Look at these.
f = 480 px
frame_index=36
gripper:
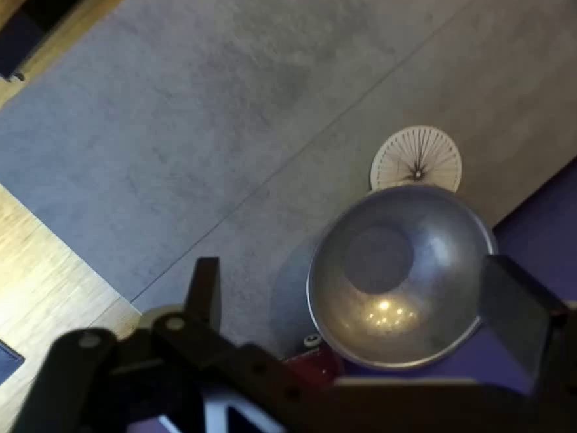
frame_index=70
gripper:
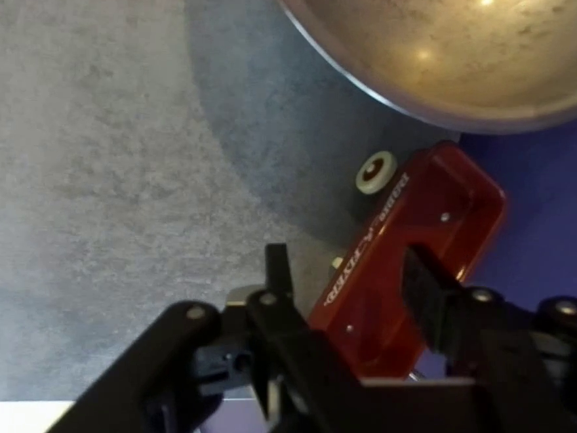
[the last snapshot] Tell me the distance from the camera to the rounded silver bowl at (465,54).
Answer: ~20.9 centimeters.
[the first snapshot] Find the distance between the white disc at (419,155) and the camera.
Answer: ~52.7 centimeters.
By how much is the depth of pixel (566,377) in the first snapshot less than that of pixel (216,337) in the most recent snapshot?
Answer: 2.4 centimeters.
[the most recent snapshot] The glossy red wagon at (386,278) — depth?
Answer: ~21.1 centimeters.
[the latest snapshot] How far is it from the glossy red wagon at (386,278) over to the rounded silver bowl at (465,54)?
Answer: ~10.1 centimeters.
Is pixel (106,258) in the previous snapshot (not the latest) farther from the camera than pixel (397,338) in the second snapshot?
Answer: Yes.
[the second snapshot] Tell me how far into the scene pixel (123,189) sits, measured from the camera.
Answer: ~18.5 centimeters.
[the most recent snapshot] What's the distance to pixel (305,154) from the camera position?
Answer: ~21.3 centimeters.
